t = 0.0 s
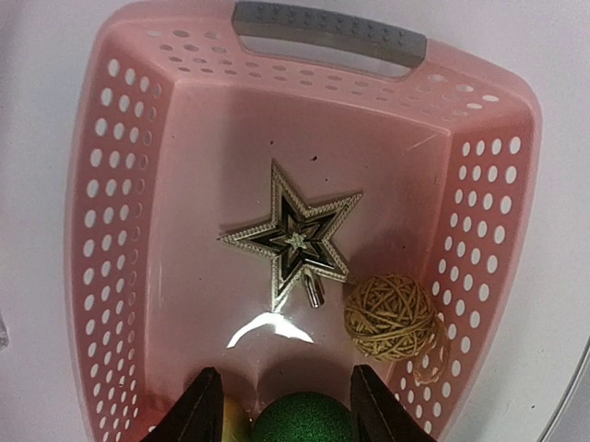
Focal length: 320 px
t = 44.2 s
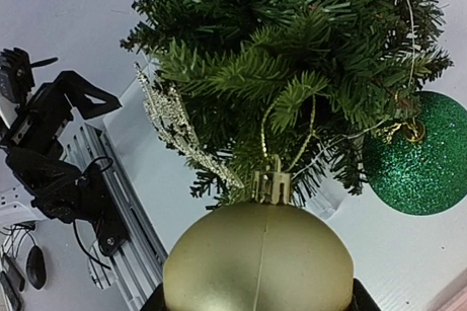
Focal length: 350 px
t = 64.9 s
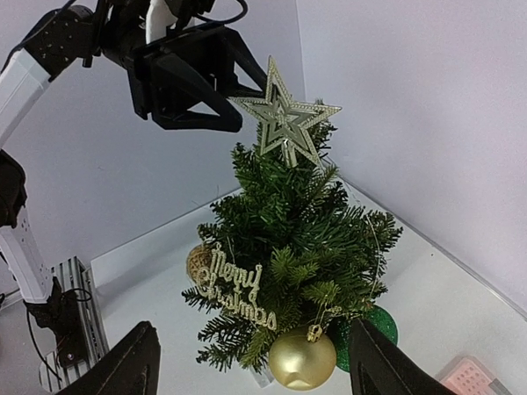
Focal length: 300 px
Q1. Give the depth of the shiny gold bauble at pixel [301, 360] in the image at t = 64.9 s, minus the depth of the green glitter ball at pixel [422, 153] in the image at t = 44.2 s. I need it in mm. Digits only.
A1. 39

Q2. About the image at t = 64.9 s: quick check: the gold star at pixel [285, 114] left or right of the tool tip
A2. right

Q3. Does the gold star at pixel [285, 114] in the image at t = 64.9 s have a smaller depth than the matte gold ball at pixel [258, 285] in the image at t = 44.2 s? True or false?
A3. False.

